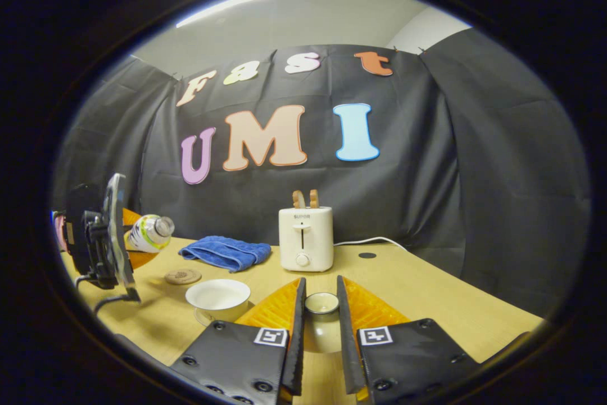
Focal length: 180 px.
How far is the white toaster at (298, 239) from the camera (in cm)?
45.0
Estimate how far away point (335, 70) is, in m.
0.708
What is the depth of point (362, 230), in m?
0.724
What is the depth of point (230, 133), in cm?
73.5
